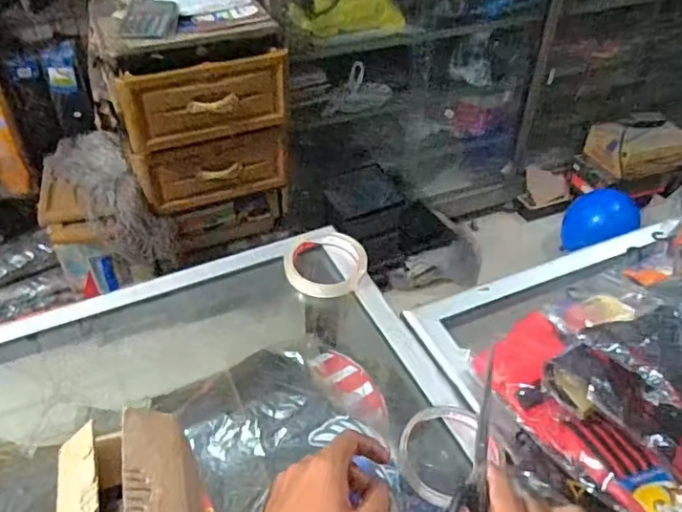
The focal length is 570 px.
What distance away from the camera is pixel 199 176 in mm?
1509

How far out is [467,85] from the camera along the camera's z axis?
195.2 cm

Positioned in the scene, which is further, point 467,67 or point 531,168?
point 531,168

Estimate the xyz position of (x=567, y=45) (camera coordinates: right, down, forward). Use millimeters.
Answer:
(882, -819, 2242)

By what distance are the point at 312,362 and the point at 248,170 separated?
98.9 cm

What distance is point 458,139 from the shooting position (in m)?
2.061

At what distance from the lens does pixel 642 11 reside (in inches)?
85.49

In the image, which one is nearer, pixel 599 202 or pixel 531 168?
pixel 599 202

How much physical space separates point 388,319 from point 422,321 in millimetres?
38

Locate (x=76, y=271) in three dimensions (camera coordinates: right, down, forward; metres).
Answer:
(-0.765, 0.046, 1.625)

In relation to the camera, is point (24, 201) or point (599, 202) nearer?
point (24, 201)

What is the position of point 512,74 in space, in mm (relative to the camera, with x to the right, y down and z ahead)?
(585, -621, 1964)

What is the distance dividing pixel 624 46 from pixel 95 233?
6.544 feet

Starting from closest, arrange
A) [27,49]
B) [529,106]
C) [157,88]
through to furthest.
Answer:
[157,88] → [27,49] → [529,106]

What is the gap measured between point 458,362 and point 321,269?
0.197 m

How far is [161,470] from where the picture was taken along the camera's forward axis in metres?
0.374

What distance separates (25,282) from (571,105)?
2.107 metres

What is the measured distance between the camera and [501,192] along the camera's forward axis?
223.5 cm

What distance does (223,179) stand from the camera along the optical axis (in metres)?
1.549

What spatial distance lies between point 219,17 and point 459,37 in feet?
2.660

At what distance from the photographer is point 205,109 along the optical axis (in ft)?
4.605

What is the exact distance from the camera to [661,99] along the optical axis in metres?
2.355

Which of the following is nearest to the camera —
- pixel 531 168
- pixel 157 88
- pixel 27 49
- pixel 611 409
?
pixel 611 409
